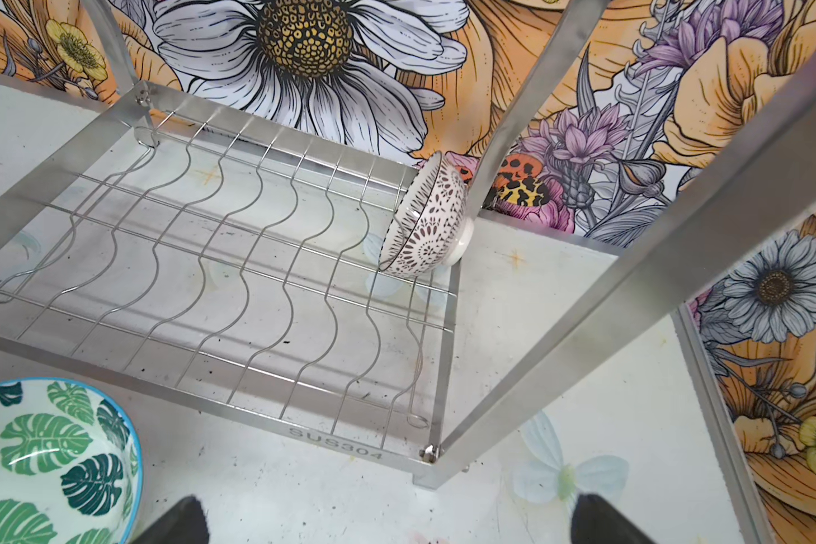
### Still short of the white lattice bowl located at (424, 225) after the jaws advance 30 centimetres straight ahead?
no

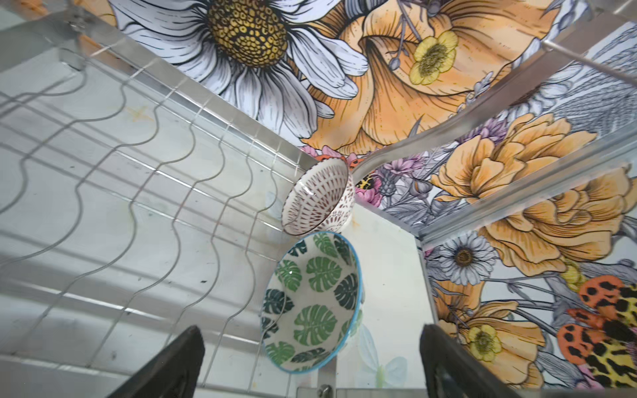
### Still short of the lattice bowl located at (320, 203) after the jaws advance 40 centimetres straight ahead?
no

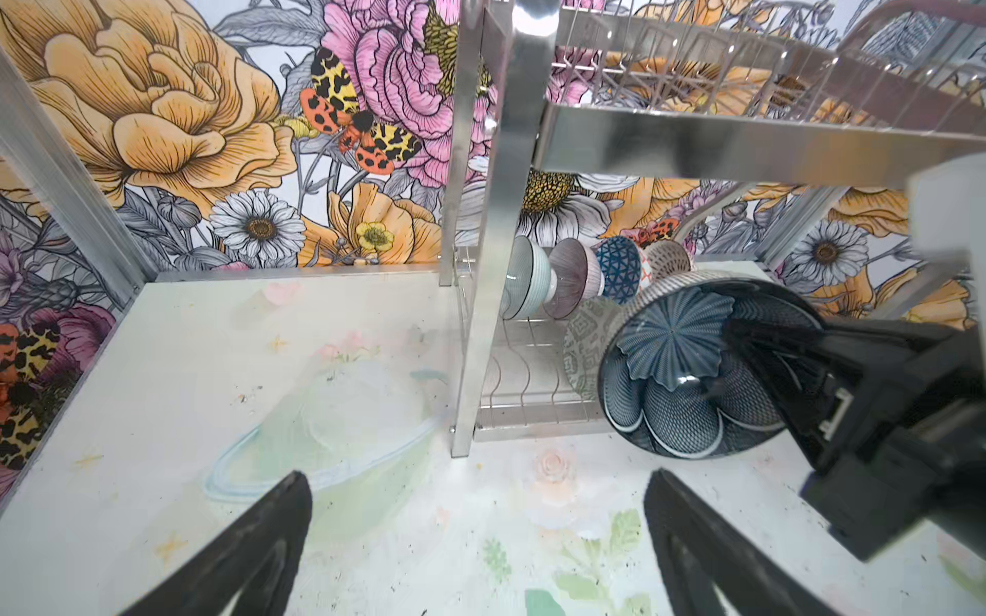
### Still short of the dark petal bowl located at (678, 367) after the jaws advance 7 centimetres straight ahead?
yes

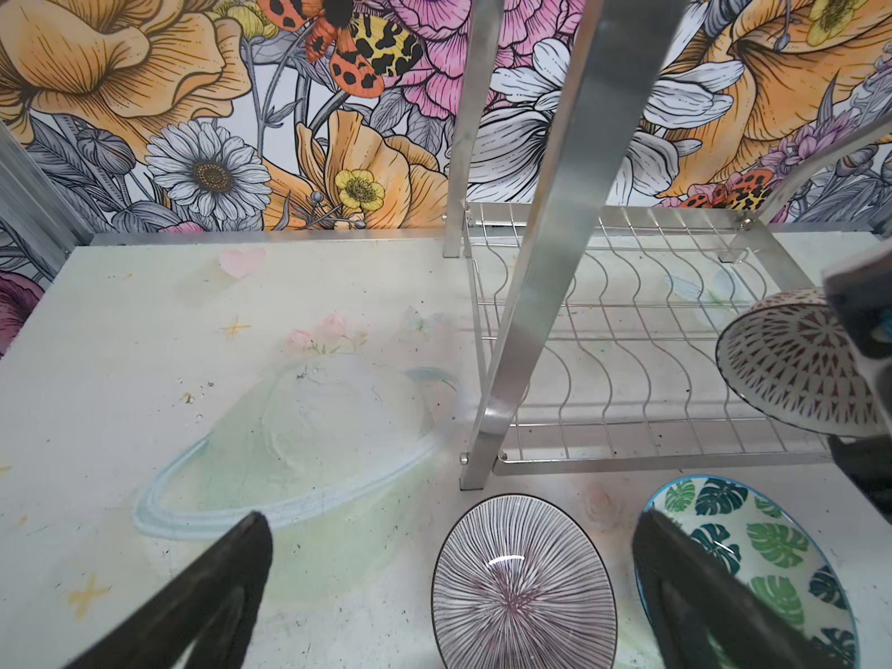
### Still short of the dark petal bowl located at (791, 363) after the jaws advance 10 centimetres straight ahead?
yes

